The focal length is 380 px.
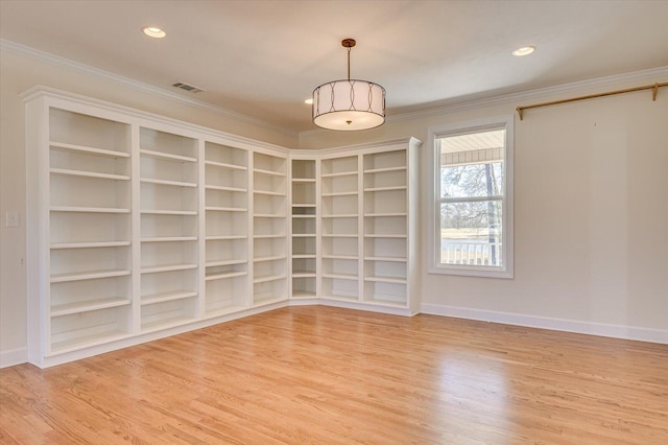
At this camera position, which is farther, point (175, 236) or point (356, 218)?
point (356, 218)

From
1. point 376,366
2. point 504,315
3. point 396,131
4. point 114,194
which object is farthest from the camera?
point 396,131

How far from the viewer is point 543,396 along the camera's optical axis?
102 inches

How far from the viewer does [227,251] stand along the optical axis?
16.6 ft

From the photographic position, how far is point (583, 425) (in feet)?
7.26

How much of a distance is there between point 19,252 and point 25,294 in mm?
360

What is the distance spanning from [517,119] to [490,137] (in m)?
0.37

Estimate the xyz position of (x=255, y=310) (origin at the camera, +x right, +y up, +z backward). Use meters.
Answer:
(-1.04, -1.17, -5.05)

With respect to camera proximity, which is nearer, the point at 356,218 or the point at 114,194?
the point at 114,194

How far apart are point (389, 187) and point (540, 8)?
108 inches

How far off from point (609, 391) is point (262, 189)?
447 centimetres

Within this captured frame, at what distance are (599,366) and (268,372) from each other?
2.72m

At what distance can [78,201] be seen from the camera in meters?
3.58

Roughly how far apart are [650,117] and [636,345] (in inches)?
88.8

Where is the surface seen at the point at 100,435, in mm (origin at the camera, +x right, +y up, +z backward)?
(-1296, -1180, -2123)

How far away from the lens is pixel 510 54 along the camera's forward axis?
3449 mm

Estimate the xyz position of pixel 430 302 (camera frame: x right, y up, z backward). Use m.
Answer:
(1.29, -1.06, -5.09)

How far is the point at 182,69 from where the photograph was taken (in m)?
3.76

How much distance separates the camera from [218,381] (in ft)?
9.36

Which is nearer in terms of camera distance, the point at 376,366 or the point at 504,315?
the point at 376,366

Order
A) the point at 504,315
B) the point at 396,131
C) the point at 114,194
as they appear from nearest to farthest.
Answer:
the point at 114,194 → the point at 504,315 → the point at 396,131

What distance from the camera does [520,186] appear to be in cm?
452

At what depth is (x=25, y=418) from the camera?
231 centimetres
